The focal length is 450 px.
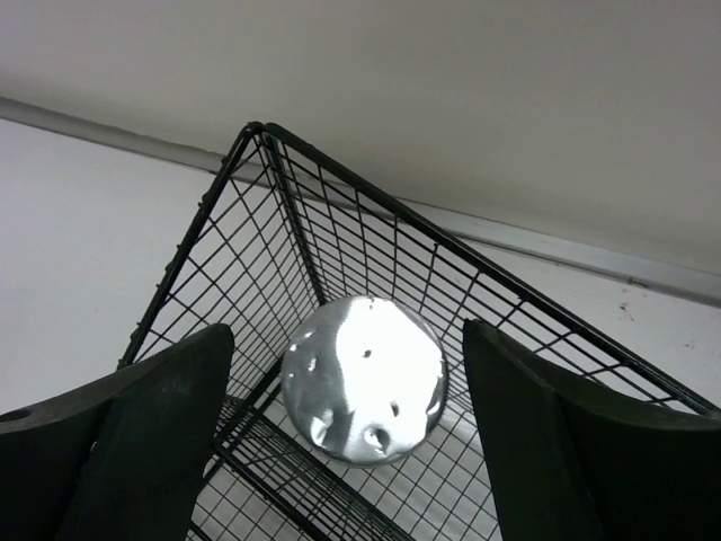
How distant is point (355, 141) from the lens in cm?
34.8

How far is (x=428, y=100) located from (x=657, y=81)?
0.415ft

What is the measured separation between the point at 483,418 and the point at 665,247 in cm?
31.6

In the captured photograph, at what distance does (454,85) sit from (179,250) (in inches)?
8.11

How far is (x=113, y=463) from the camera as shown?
80mm

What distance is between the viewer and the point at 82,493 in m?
0.071

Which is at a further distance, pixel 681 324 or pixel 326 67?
pixel 681 324

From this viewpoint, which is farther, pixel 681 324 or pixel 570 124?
pixel 681 324

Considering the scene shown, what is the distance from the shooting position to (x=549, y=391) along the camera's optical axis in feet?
0.279

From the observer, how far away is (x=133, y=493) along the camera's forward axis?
0.086 m

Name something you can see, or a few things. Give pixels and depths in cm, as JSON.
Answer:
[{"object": "silver-lidded shaker", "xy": [362, 395], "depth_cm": 14.8}]

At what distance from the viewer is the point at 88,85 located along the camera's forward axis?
38.3 centimetres

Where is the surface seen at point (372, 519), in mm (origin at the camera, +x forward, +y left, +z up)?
(291, -6, -162)

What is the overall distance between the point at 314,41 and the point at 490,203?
187mm

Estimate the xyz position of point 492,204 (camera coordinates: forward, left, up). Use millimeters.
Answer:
(370, -108, 58)

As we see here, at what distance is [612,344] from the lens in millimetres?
105

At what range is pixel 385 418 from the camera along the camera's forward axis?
14.6 cm

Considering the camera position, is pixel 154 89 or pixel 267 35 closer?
pixel 267 35
